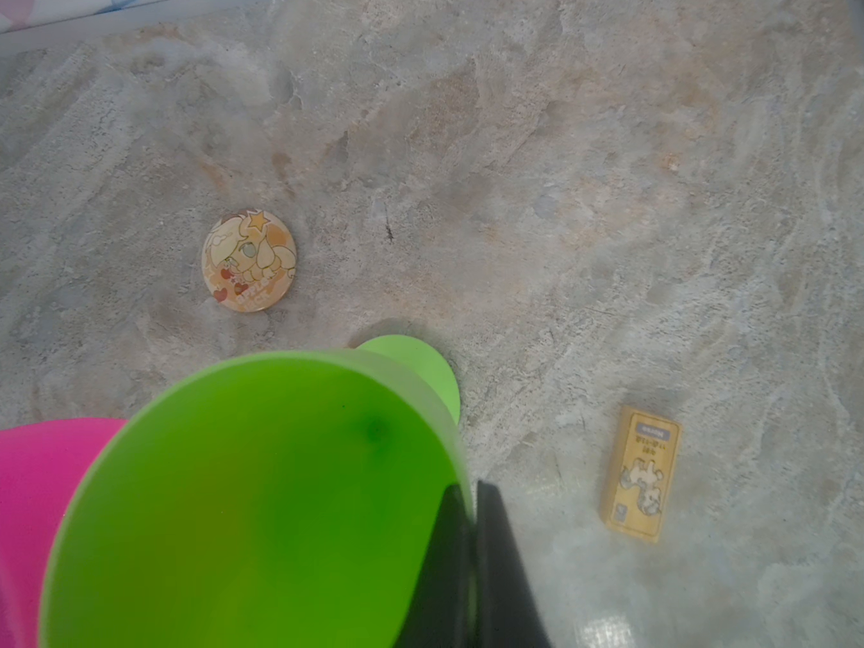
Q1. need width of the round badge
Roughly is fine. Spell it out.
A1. six centimetres

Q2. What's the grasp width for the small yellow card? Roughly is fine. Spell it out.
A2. three centimetres

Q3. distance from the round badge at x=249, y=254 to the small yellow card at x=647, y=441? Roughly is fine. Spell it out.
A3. twenty-five centimetres

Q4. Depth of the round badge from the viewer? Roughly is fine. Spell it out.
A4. twenty-six centimetres

